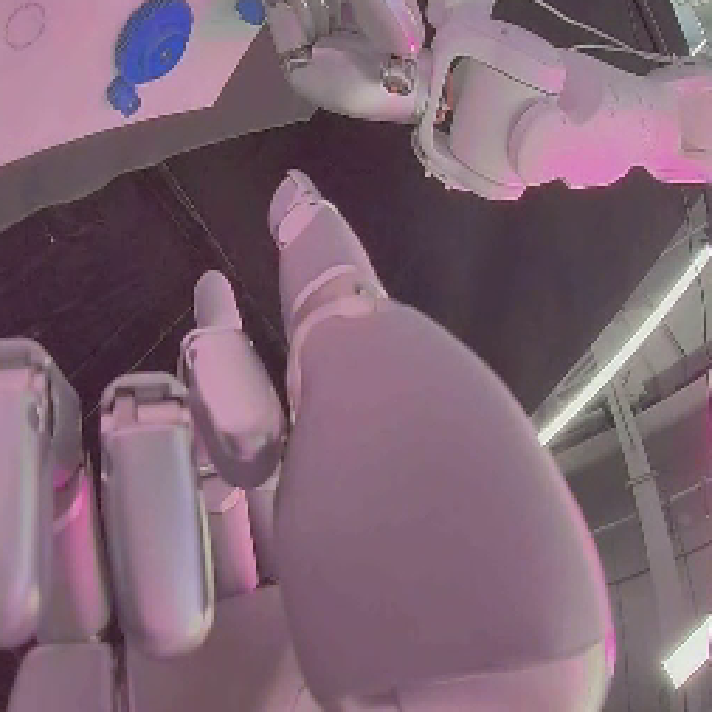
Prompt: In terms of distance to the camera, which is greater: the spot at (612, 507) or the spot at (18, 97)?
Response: The spot at (612, 507).

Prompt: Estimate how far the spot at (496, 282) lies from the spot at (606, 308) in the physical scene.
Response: 50.8 cm.

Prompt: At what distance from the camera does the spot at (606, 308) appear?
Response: 121.1 cm.

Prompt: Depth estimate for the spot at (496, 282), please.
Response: 108.1 cm.

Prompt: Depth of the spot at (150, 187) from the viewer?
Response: 72.8 cm.

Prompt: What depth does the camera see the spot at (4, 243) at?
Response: 49.1 cm.

